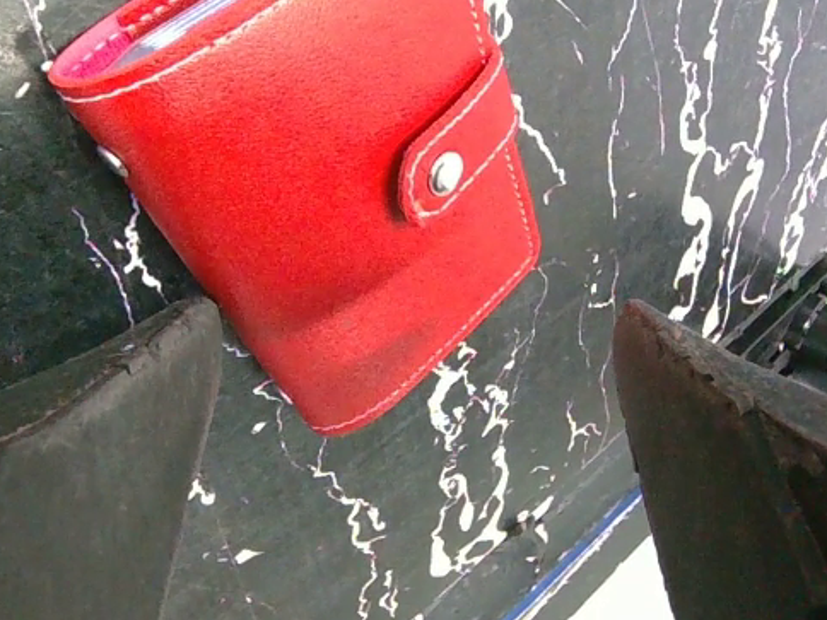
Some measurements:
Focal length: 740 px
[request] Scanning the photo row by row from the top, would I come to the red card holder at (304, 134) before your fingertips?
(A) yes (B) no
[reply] (A) yes
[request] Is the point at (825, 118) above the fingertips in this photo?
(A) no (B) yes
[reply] (B) yes
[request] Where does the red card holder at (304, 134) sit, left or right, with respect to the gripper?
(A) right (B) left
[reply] (B) left
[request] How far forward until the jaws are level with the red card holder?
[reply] 1.3cm
